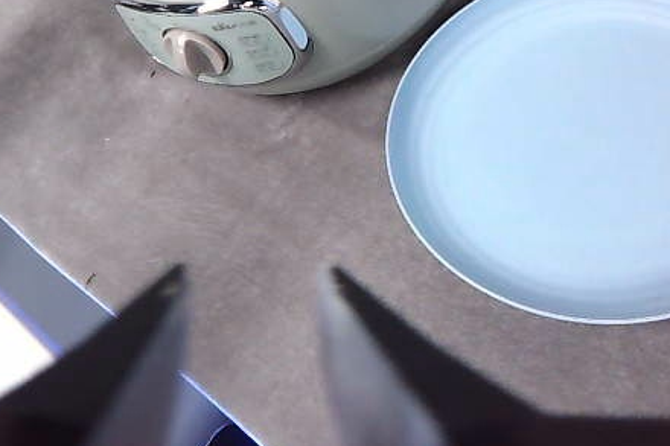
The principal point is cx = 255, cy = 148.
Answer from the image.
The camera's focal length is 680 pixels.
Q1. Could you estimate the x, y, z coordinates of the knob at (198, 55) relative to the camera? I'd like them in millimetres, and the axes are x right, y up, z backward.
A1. (-32, 52, -383)

